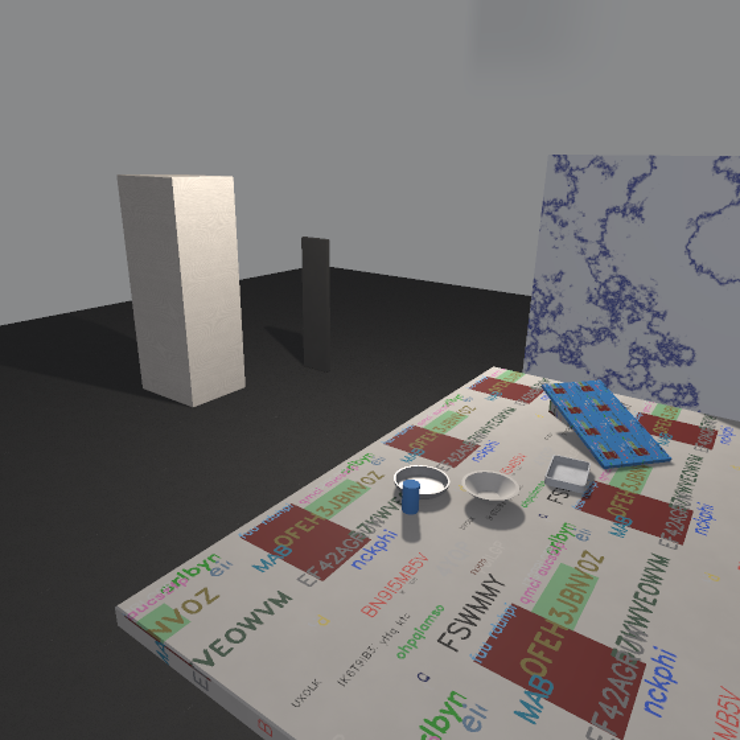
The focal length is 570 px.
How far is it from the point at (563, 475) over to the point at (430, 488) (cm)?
23.2cm.
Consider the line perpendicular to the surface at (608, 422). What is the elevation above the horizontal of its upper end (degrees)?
74°.
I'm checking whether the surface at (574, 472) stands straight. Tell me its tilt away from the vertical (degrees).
89°.
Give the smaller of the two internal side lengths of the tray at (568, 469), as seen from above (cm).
5.8cm.
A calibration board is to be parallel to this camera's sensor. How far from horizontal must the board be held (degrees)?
70°.
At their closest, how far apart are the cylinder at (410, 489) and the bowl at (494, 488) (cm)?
7.2cm.
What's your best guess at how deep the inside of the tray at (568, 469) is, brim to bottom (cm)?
1.1cm.
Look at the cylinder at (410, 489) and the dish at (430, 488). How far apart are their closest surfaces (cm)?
0.8cm.
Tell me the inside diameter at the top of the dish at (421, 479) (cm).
8.2cm.
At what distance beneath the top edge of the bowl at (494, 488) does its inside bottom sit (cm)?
2.0cm.
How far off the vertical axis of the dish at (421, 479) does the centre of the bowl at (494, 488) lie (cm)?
10.5cm.
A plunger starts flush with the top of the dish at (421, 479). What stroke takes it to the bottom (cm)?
1.3cm.
